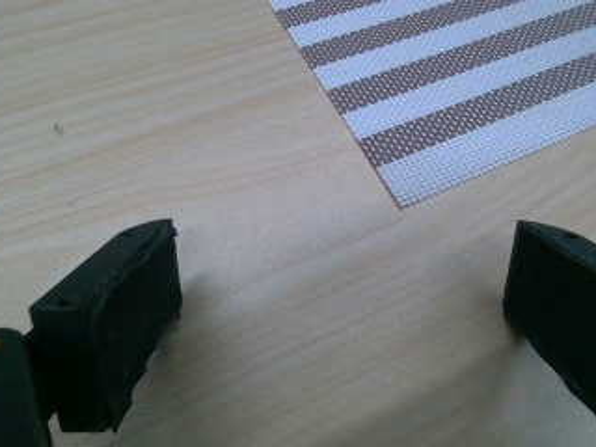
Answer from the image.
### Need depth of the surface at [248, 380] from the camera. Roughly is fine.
Approximately 9 centimetres.

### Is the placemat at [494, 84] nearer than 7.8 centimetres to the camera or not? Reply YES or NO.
NO

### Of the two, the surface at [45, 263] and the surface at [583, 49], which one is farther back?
The more distant is the surface at [583, 49].

